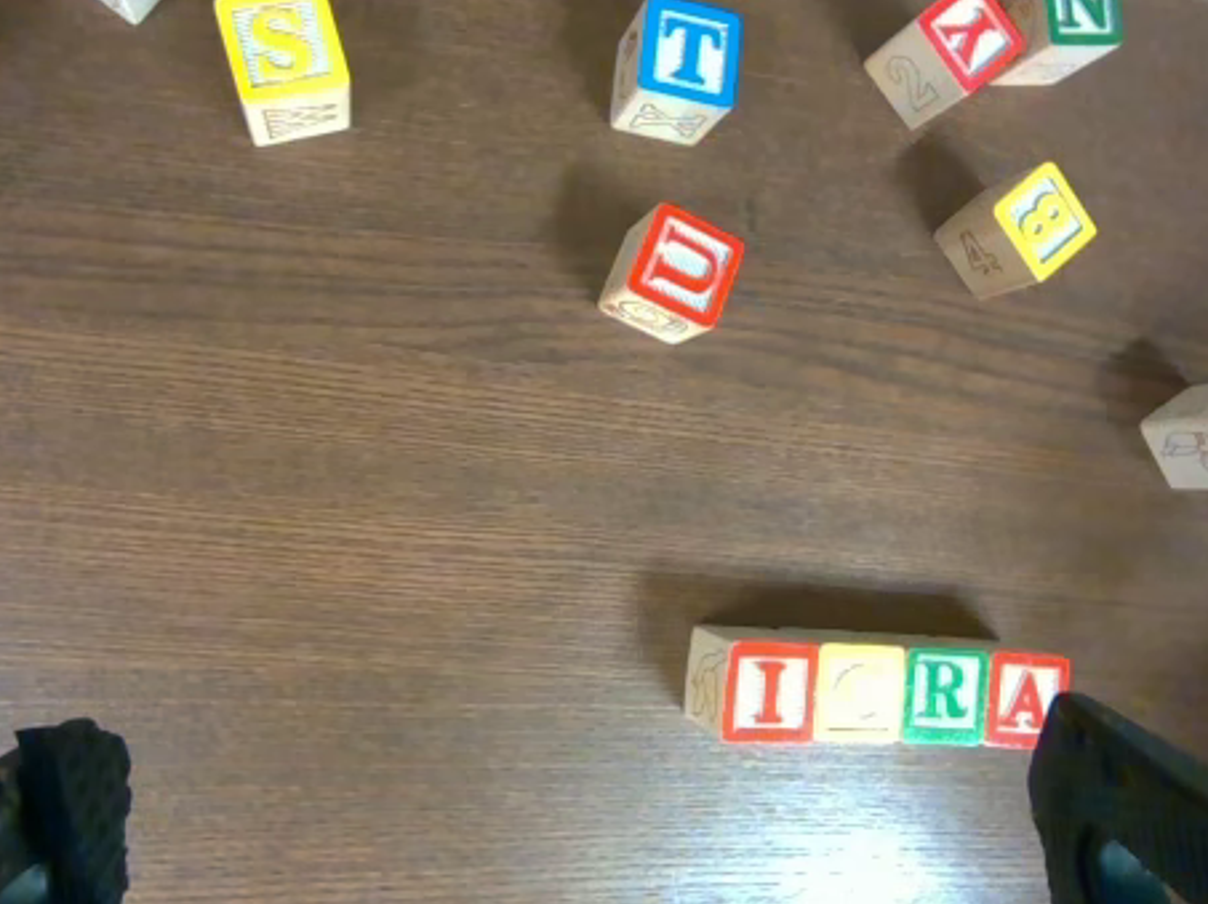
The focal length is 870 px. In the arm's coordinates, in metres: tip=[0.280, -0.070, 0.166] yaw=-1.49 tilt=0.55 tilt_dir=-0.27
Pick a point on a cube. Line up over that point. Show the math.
Cube: at (678, 52)
Spot straight below the gripper: (428, 598)
Offset right in the image: about 0.070 m
Offset up in the image: about 0.165 m
Image right, in the arm's axes = (cos(yaw), sin(yaw)) = (cos(-1.49), sin(-1.49)) = (0.081, -0.997)
Image up, in the arm's axes = (-sin(yaw), cos(yaw)) = (0.997, 0.081)
Move = offset right * image right + offset up * image up = 0.070 * (0.081, -0.997) + 0.165 * (0.997, 0.081) = (0.170, -0.056) m
Target = tip + move = (0.280, -0.070) + (0.170, -0.056) = (0.450, -0.126) m
Length of the move = sqrt(0.170^2 + (-0.056)^2) = 0.179 m
Lined up before moving (within 0.02 m)? 0.179 >= 0.02, so no
